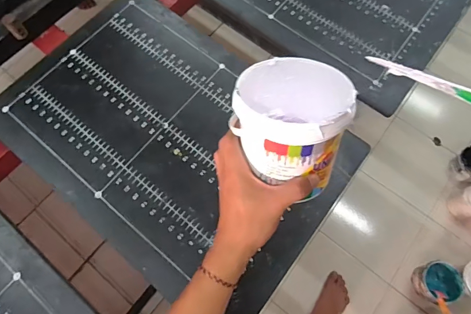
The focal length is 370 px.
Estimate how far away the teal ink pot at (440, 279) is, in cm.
123.2
